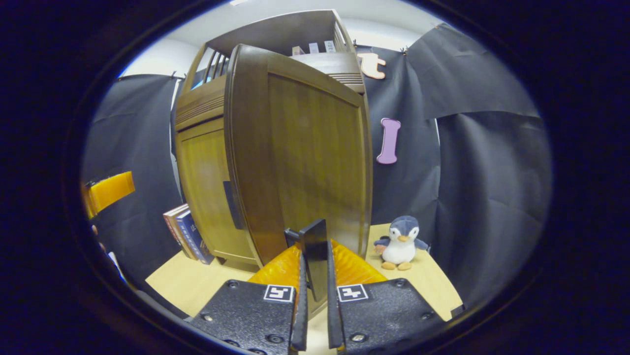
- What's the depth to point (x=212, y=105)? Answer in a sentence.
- Looking through the camera, point (x=212, y=105) is about 30.7 cm away.
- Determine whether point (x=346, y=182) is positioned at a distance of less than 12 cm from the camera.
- no
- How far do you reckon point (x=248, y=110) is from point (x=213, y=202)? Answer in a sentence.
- The straight-line distance between point (x=248, y=110) and point (x=213, y=202) is 38.3 cm.
